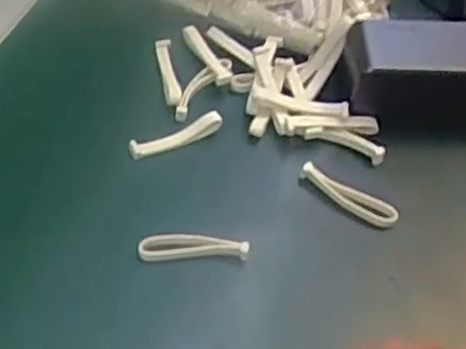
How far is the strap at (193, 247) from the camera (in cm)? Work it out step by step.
Opposite edges: (137, 248), (249, 245)
Actual size ≈ 6.7 cm
Apparent size = √((249 - 137)² + (248 - 245)²) = 112 px
Focal length ≈ 700 px
Distance = focal length × actual size / apparent size = 700 × 6.7 / 112 = 41.9 cm
